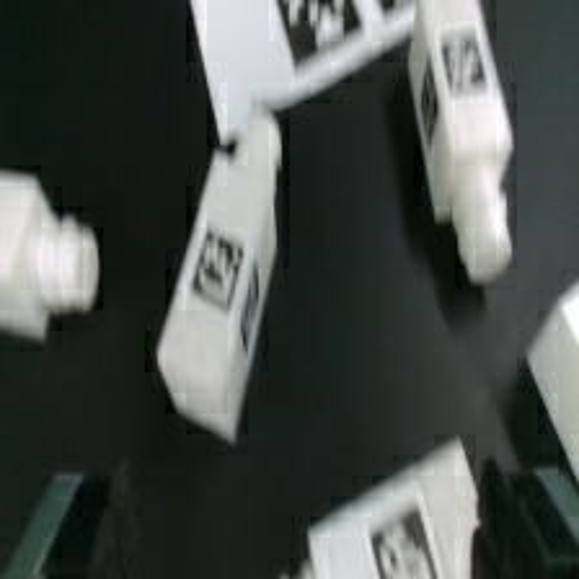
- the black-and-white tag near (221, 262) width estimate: 0.018 metres
